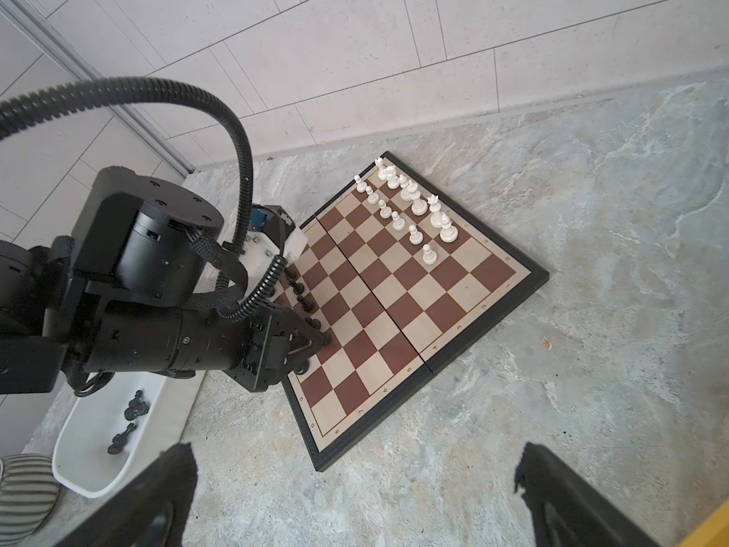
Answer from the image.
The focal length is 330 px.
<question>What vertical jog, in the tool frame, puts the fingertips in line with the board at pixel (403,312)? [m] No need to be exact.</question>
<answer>Move the gripper 0.11 meters down.</answer>
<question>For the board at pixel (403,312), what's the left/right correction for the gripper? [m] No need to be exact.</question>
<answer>It comes to 0.06 meters to the right.</answer>
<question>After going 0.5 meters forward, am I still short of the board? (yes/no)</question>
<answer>no</answer>
